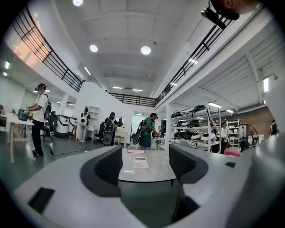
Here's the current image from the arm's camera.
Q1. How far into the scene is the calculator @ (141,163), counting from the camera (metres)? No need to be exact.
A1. About 0.6 metres.

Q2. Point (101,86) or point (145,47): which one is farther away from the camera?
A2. Point (101,86) sits farther back.

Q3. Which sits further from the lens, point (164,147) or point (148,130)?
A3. Looks like point (164,147).

